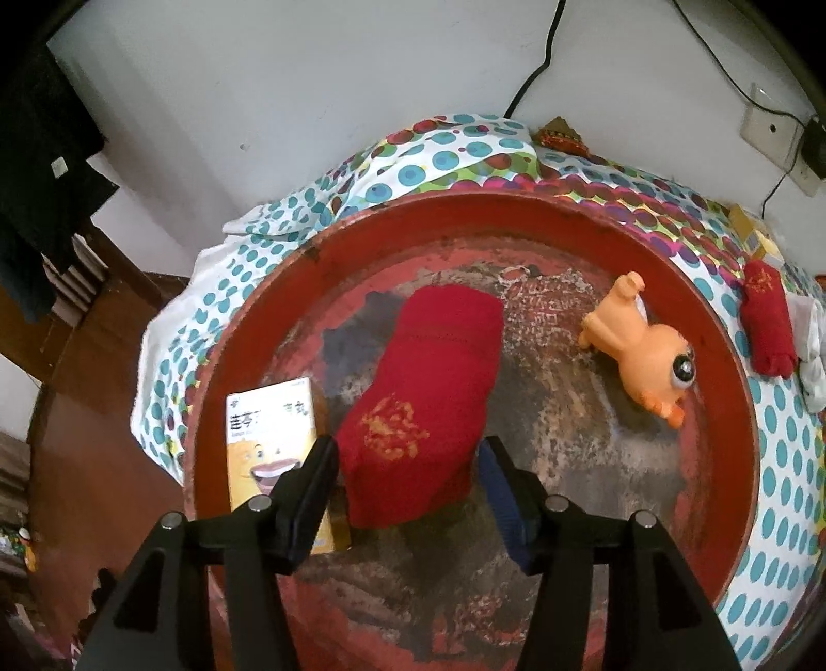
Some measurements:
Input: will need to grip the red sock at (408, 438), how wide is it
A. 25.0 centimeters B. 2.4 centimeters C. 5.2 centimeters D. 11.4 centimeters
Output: C
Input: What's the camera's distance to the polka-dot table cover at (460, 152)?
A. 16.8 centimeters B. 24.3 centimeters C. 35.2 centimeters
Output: B
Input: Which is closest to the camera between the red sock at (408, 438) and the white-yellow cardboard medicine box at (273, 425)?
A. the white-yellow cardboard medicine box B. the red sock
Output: B
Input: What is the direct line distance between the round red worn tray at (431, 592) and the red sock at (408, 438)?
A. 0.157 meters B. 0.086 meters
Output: B
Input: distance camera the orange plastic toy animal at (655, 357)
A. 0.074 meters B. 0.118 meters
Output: B
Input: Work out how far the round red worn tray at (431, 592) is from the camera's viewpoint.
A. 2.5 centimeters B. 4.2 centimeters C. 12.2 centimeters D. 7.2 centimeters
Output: C
